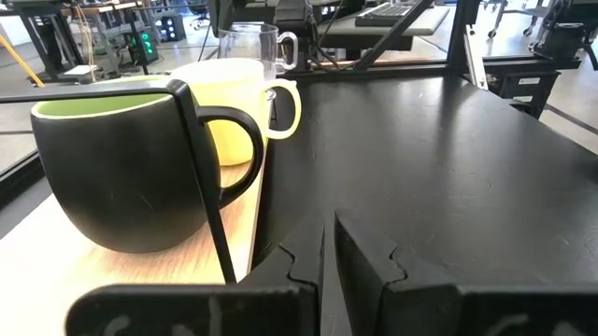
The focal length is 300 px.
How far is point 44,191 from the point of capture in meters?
0.37

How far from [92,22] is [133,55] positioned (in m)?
0.52

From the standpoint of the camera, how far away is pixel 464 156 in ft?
1.26

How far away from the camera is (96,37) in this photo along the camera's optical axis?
3.58 m

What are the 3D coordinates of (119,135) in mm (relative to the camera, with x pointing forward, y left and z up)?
(154, 94, 18)

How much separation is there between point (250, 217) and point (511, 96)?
0.75 metres

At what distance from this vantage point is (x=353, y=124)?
0.48 meters

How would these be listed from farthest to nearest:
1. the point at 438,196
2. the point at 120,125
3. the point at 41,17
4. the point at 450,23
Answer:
the point at 41,17, the point at 450,23, the point at 438,196, the point at 120,125

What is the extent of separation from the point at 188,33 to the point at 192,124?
517.3 cm

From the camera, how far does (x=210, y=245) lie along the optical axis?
21.6 centimetres

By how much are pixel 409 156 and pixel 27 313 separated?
0.39 metres

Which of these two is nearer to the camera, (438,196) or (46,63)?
(438,196)

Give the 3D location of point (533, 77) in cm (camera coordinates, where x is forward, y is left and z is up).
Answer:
(69.1, -53.8, 21.8)

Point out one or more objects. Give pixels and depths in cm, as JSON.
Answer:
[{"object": "green mug", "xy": [121, 169], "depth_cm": 16.0}]

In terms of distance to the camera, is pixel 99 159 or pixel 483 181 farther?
pixel 483 181

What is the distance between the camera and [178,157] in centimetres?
17.4

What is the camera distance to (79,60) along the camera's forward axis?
3648 millimetres

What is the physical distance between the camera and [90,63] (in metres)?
3.55
